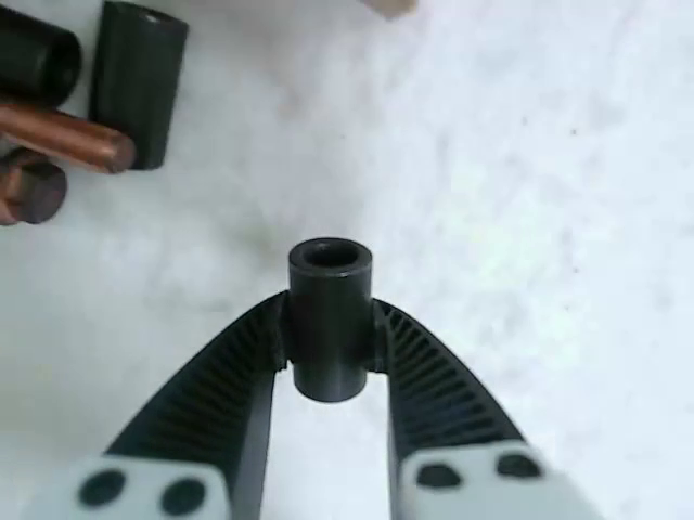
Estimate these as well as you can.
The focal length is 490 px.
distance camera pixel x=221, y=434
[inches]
3.4 in

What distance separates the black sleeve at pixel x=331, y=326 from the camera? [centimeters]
11.3 cm

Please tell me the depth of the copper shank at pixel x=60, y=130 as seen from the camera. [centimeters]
10.8 cm

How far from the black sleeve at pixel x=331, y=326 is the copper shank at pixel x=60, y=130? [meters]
0.074 m

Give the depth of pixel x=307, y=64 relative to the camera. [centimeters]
12.0 cm

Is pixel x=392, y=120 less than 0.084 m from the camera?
No

